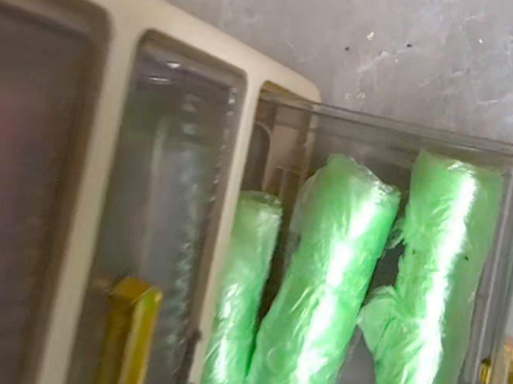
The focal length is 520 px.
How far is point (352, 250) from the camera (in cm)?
22.6
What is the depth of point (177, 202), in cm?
17.7
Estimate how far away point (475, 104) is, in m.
0.258
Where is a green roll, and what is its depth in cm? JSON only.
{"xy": [350, 204], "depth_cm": 22.7}
